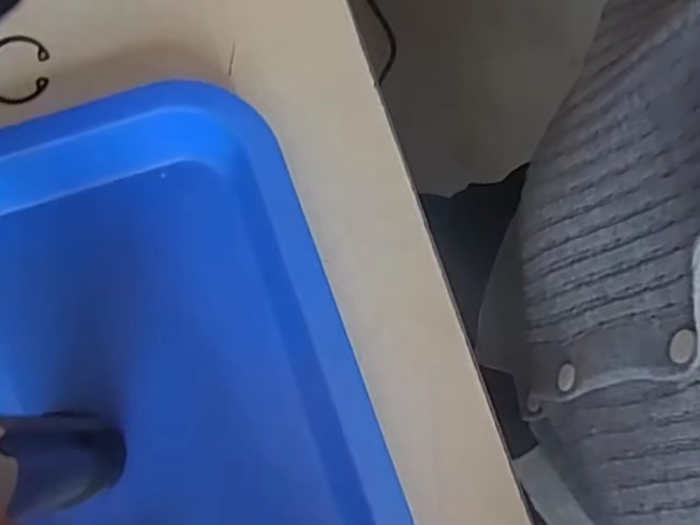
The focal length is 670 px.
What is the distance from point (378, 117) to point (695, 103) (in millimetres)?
139

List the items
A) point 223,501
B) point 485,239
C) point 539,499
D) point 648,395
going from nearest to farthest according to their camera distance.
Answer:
point 648,395, point 223,501, point 539,499, point 485,239

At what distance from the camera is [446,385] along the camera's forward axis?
310 mm

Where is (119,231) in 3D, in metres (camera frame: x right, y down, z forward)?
(-0.110, -0.015, 0.308)

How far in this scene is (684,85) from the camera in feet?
0.761

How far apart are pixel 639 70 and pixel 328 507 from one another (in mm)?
209

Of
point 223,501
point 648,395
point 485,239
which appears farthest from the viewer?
point 485,239

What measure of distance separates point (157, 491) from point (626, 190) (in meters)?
0.223

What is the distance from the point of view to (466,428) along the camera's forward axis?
308mm

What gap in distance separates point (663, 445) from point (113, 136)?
248 millimetres

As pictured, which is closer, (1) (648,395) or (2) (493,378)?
(1) (648,395)

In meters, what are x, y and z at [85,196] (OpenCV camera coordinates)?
(-0.126, -0.031, 0.304)

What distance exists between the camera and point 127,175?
30.5 cm

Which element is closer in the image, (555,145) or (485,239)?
(555,145)

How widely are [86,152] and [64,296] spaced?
6.9 centimetres

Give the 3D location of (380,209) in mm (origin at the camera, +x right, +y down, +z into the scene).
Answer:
(13, -25, 320)

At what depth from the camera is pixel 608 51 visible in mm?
272

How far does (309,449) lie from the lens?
300 millimetres

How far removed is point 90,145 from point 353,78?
0.430 ft

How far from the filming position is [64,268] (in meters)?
0.303

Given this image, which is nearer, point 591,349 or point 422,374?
point 591,349

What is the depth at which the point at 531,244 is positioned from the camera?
30.8cm

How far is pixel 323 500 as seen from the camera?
29.3 centimetres
